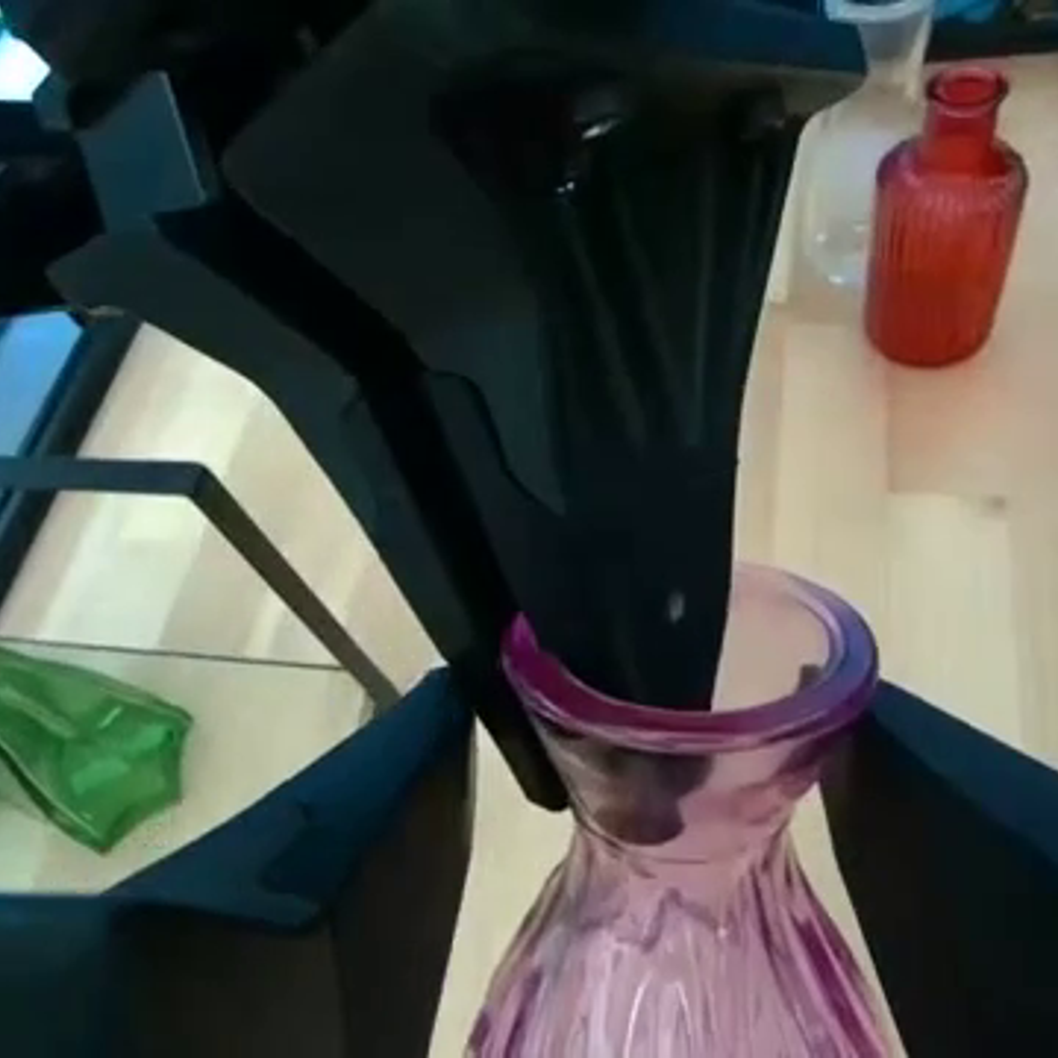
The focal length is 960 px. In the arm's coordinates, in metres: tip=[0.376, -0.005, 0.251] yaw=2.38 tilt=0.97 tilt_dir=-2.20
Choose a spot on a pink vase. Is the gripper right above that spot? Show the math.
Pink vase: pixel (680, 956)
Going straight down, the gripper lands at: (643, 704)
Gap right in the picture: about 0.002 m
Gap up in the picture: about -0.025 m
Picture right, in the arm's axes = (cos(yaw), sin(yaw)) = (cos(2.38), sin(2.38)) = (-0.724, 0.690)
Picture up, in the arm's axes = (-sin(yaw), cos(yaw)) = (-0.690, -0.724)
Move = gap right * picture right + gap up * picture up = 0.002 * (-0.724, 0.690) + (-0.025) * (-0.690, -0.724) = (0.016, 0.019) m
Target = tip + move = (0.376, -0.005) + (0.016, 0.019) = (0.392, 0.014) m
Distance to move = sqrt(0.016^2 + 0.019^2) = 0.025 m
Lined up (within 0.02 m)? 0.025 >= 0.02, so no
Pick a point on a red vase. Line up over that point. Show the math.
Red vase: pixel (953, 177)
Going straight down, the gripper lands at: (643, 704)
Gap right in the picture: about 0.118 m
Gap up in the picture: about 0.279 m
Picture right, in the arm's axes = (cos(yaw), sin(yaw)) = (cos(2.38), sin(2.38)) = (-0.724, 0.690)
Picture up, in the arm's axes = (-sin(yaw), cos(yaw)) = (-0.690, -0.724)
Move = gap right * picture right + gap up * picture up = 0.118 * (-0.724, 0.690) + 0.279 * (-0.690, -0.724) = (-0.278, -0.121) m
Target = tip + move = (0.376, -0.005) + (-0.278, -0.121) = (0.098, -0.126) m
Distance to move = sqrt((-0.278)^2 + (-0.121)^2) = 0.303 m
Lined up already (within 0.02 m)? 0.303 >= 0.02, so no
